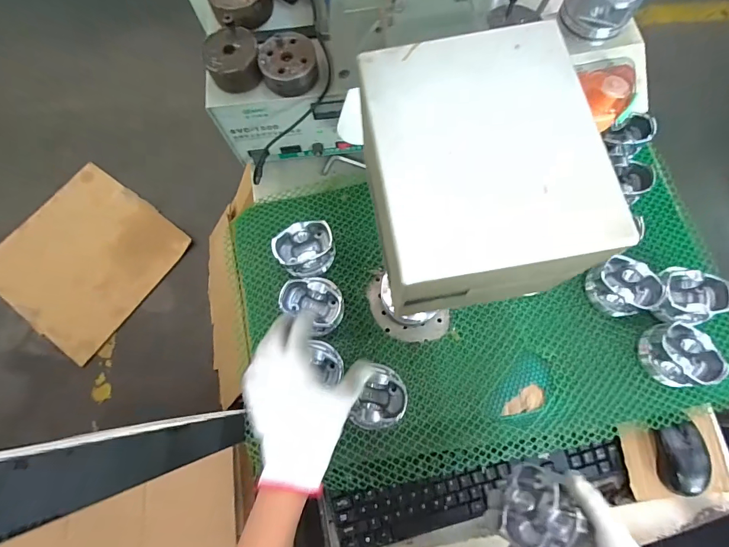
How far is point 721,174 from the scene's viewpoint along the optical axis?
1.497 metres

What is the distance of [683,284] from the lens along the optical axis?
516 millimetres

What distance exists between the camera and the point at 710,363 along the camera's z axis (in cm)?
49.4

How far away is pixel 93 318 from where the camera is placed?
4.672ft

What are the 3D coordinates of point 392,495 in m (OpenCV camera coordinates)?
(0.041, 0.324, 0.559)

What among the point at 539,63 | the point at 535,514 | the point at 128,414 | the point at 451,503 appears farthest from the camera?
the point at 128,414

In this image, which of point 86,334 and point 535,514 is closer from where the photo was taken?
point 535,514

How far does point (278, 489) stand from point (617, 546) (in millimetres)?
319

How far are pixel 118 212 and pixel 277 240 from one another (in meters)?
1.259

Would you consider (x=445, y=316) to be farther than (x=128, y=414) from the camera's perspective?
No

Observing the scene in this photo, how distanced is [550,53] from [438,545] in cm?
60.9

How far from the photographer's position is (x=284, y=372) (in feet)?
1.255

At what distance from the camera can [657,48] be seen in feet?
5.718

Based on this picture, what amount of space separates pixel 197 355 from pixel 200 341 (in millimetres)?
48

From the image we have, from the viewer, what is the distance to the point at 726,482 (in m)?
0.530

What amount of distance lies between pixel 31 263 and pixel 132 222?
0.404 m

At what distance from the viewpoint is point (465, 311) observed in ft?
1.771

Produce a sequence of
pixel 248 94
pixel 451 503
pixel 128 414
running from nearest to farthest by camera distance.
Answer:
pixel 248 94
pixel 451 503
pixel 128 414

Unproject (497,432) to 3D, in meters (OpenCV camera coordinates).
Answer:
(0.176, 0.209, 0.505)

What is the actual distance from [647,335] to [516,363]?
0.572ft

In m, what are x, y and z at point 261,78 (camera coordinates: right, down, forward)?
(-0.132, -0.249, 0.489)

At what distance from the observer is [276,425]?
0.371 m
